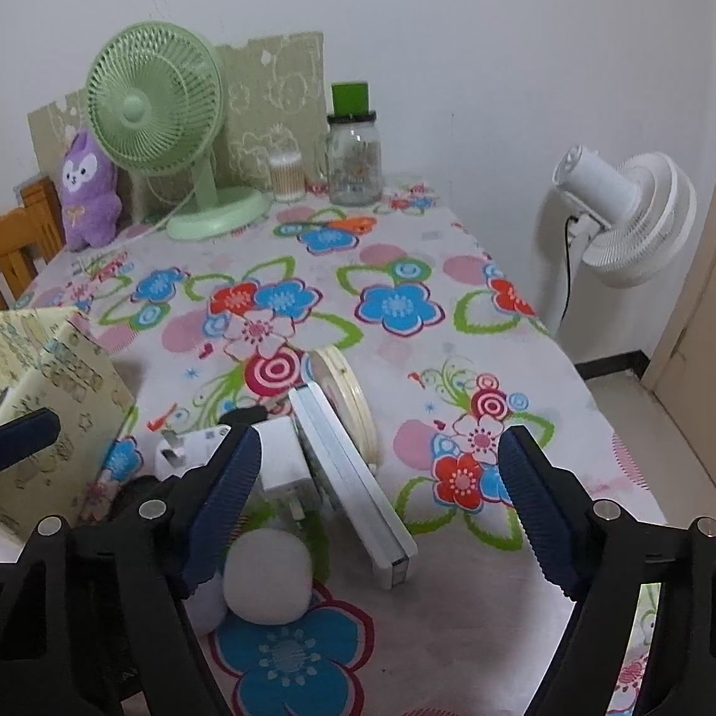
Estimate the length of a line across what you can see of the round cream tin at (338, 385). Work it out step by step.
Actual span ≈ 6.2 cm
Opposite edges: (317, 349), (378, 450)
Span in the image = sqrt((378 - 317)^2 + (450 - 349)^2) = 118 px
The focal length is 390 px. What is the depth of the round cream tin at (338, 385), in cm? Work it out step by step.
Distance = focal length * actual span / span in the image = 390 * 6.2 / 118 = 20.5 cm
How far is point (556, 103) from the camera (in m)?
0.62
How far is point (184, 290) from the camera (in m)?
0.40
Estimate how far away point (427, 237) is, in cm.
47.3
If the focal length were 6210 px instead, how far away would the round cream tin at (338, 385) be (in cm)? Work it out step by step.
Distance = focal length * actual span / span in the image = 6210 * 6.2 / 118 = 326.3 cm
